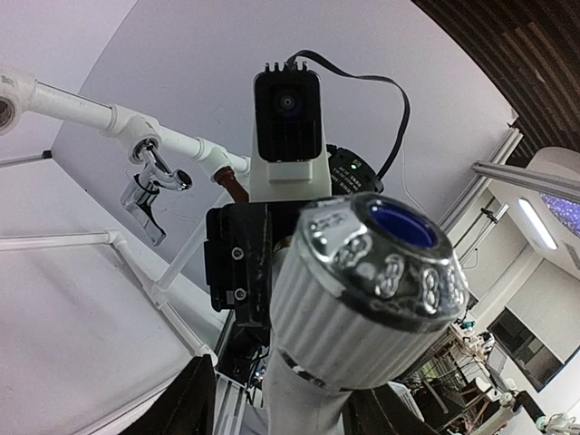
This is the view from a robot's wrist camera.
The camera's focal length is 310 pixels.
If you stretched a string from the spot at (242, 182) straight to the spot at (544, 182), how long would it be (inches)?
22.8 in
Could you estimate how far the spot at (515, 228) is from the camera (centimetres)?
374.6 cm
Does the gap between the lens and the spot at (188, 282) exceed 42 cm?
yes
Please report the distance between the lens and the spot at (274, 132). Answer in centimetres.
16.3 cm
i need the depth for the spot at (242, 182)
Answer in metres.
0.480 m
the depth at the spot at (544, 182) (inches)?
17.9 in
